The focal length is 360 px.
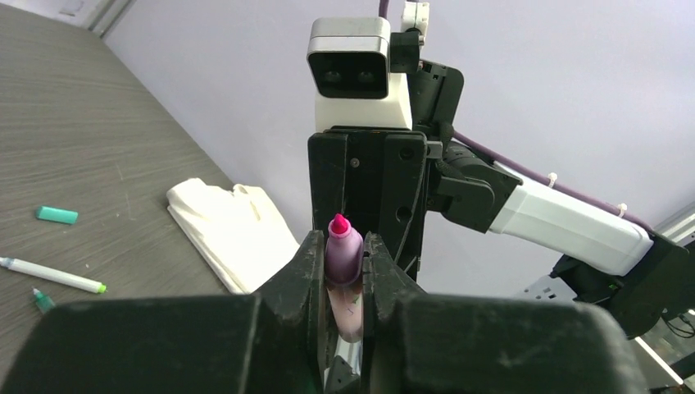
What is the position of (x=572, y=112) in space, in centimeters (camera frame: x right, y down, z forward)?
(40.7, -15.7, 63.3)

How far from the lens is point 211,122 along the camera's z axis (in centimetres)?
71.5

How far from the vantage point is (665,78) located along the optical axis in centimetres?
60.5

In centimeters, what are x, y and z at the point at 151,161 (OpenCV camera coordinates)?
(-29.8, -5.8, 53.5)

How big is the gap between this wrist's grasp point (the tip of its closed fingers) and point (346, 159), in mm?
63

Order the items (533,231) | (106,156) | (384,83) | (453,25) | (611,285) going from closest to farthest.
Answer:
1. (384,83)
2. (533,231)
3. (611,285)
4. (106,156)
5. (453,25)

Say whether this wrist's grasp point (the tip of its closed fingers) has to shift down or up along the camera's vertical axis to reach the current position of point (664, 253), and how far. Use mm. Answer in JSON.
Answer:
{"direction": "down", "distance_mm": 35}

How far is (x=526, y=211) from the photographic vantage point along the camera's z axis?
1.033 ft

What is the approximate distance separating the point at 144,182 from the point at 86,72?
23.0 centimetres

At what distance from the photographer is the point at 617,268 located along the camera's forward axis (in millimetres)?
359

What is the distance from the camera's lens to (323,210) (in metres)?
0.197

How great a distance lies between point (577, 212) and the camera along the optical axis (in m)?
0.326

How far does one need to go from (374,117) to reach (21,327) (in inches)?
12.08

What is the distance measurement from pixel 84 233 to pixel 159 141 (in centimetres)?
26.8

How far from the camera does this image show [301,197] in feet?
2.391

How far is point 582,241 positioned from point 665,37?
0.506 metres

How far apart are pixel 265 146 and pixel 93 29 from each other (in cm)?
39.5

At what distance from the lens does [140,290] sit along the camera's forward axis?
369 mm

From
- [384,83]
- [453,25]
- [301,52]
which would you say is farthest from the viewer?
[301,52]

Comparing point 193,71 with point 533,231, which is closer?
point 533,231

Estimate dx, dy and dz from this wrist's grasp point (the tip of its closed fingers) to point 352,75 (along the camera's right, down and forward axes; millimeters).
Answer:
(5, -84, 40)

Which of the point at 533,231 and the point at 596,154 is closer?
the point at 533,231

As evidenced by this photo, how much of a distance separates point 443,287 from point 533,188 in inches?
18.40

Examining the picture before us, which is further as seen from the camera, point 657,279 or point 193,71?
point 193,71

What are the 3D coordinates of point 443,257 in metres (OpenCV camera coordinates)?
(0.196, 0.118, 0.721)

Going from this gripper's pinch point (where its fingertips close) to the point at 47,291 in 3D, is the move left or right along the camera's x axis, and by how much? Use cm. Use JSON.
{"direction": "left", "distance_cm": 25.2}

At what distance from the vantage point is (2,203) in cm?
31.8
